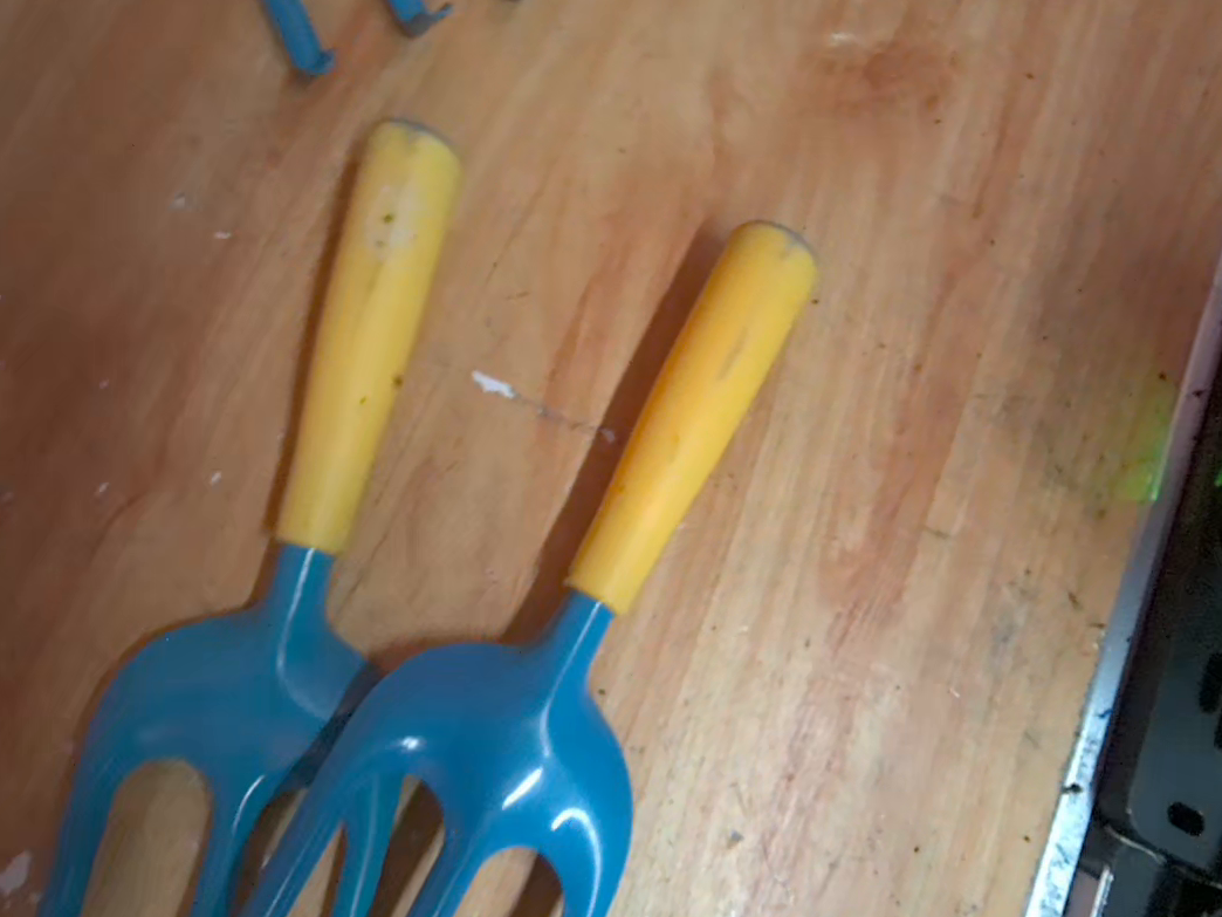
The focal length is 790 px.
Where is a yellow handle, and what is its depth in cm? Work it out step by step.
Location: (730, 340)
Endpoints: (590, 595), (790, 230)
Size in the image = sqrt((790 - 590)**2 + (595 - 230)**2) = 416 px
Actual size ~ 9.9 cm
Distance from the camera = focal length * actual size / size in the image = 790 * 9.9 / 416 = 18.8 cm
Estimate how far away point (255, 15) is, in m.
0.219
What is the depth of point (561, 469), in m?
0.211
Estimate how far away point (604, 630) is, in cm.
18.8
